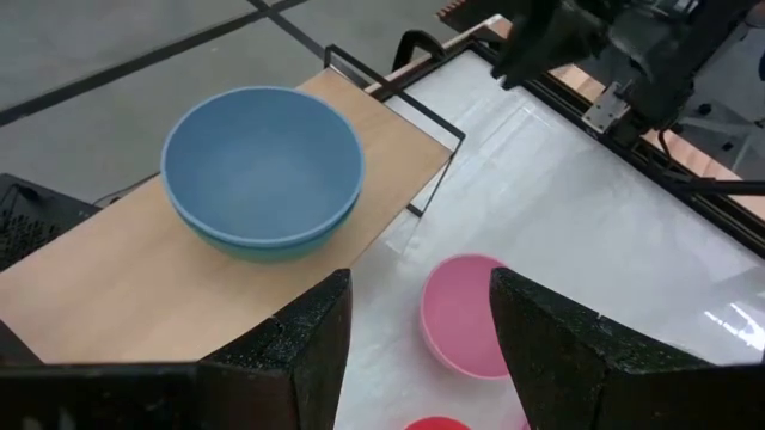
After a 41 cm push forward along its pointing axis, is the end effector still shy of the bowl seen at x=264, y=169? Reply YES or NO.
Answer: NO
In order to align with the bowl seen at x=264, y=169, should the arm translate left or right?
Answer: left
